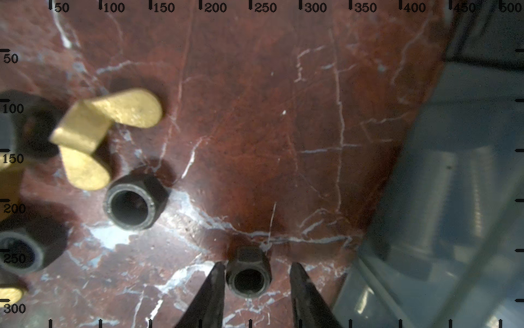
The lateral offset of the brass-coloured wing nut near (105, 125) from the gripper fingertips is 0.06 m left.
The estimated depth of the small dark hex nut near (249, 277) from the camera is 0.09 m.
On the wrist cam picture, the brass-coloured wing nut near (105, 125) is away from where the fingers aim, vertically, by 0.07 m up.
